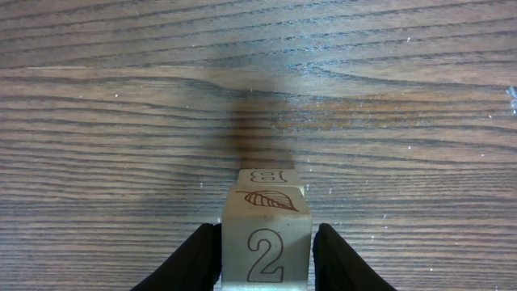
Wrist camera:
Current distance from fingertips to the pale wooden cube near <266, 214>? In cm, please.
1.3 cm, roughly.
